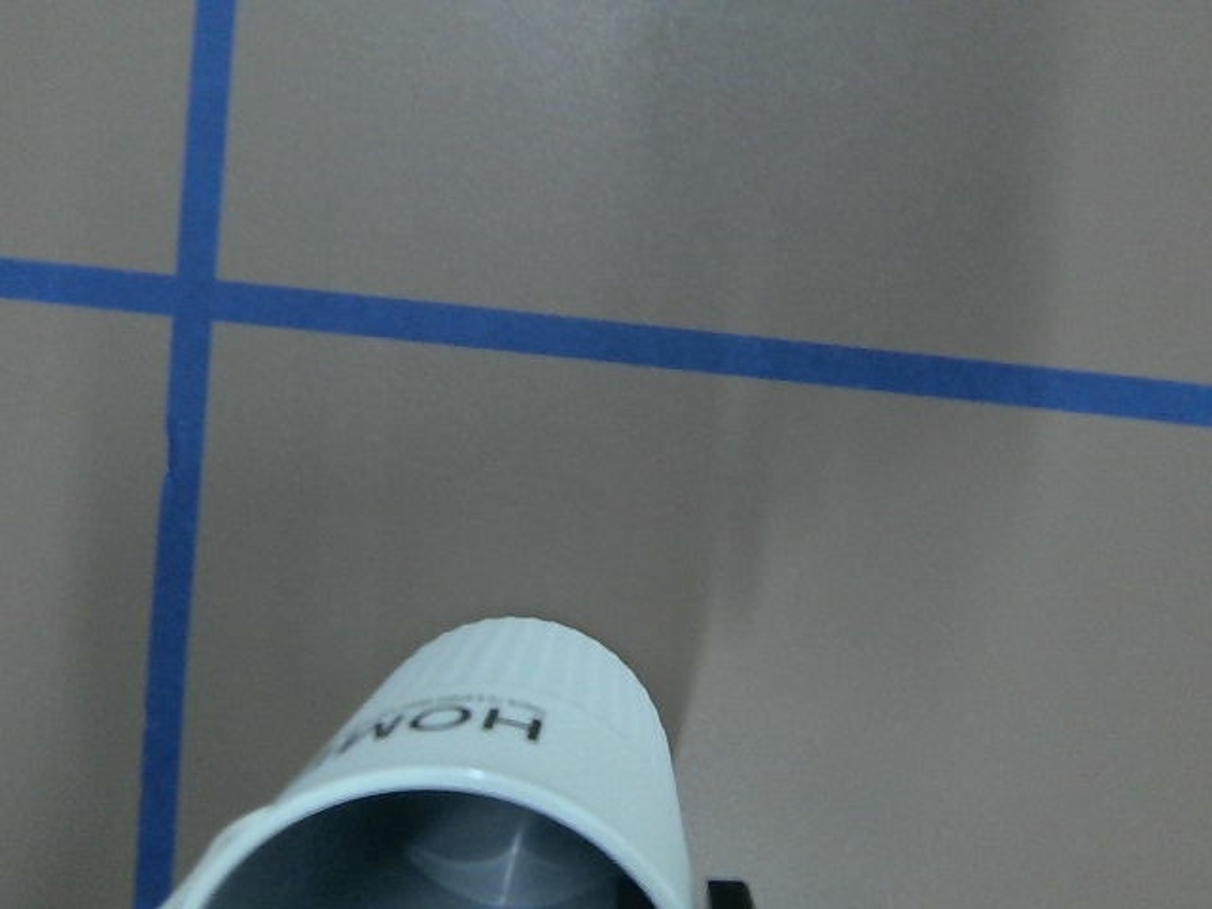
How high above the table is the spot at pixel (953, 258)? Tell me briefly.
Relative to the table, the height of the spot at pixel (953, 258) is 0.000 m.
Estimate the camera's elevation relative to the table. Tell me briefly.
The lens's height over the table is 0.218 m.
